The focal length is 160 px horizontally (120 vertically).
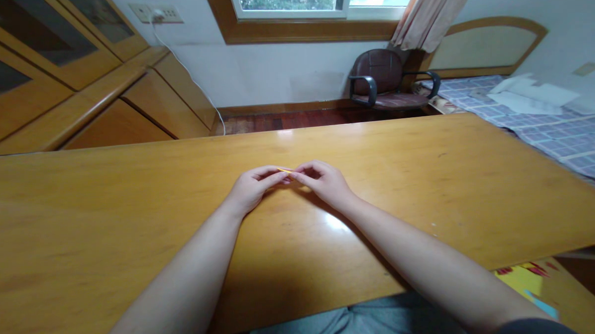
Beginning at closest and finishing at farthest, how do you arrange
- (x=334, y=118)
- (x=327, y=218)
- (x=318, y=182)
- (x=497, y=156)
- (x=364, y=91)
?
(x=318, y=182) < (x=327, y=218) < (x=497, y=156) < (x=364, y=91) < (x=334, y=118)

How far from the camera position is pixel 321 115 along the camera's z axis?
1640mm

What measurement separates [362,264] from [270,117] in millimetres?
1730

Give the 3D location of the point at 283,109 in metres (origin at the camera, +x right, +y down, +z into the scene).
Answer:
(-0.149, -0.841, 1.687)

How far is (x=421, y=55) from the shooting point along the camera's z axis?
115.5cm

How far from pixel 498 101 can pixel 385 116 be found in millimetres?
858

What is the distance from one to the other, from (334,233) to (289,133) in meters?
0.362

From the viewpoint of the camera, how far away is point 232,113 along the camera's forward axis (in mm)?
1698

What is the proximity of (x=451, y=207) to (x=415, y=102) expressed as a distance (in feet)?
4.215

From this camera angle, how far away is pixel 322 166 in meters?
0.280

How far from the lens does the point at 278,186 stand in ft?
1.154

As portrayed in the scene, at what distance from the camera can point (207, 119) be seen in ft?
4.600

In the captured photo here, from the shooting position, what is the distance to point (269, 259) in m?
0.269

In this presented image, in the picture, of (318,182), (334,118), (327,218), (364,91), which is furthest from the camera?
(334,118)

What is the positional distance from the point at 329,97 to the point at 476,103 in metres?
1.216

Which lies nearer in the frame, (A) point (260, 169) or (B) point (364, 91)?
(A) point (260, 169)

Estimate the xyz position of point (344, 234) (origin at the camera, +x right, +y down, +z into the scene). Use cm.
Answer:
(8.8, 16.4, 28.5)

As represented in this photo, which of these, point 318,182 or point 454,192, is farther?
point 454,192

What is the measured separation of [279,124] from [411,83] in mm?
1331

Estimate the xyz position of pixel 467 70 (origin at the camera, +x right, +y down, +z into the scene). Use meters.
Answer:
(1.485, -1.129, 1.192)

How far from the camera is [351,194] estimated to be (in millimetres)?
271

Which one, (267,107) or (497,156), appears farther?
(267,107)

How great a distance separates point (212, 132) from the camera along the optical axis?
1518 mm
